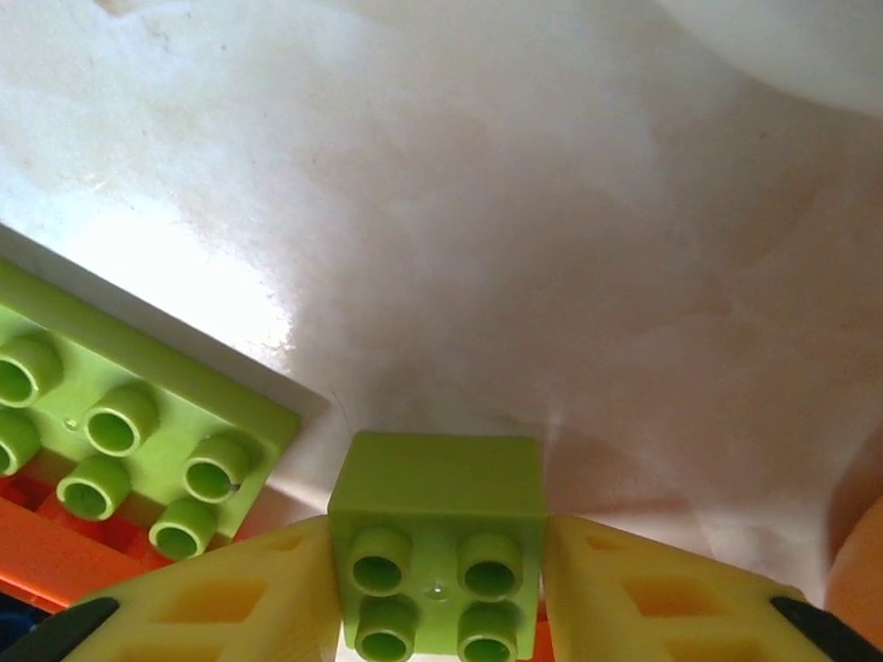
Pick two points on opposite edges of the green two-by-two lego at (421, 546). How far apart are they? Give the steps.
Actual size ≈ 3.2 cm
Opposite edges: (331, 546), (542, 546)
Size in pixels = 542 - 331 = 211 px
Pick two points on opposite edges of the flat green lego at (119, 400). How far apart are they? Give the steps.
Actual size ≈ 3.1 cm
Opposite edges: (65, 504), (152, 338)
Size in pixels = √((152 - 65)² + (504 - 338)²) = 187 px
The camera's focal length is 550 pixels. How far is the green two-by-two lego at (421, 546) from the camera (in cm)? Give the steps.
Depth = focal length × actual size / size in pixels = 550 × 3.2 / 211 = 8.3 cm
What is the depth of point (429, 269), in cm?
8.2
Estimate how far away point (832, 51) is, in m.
0.066
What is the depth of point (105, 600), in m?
0.063
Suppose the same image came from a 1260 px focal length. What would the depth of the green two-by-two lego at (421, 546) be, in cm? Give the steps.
Depth = focal length × actual size / size in pixels = 1260 × 3.2 / 211 = 19.1 cm
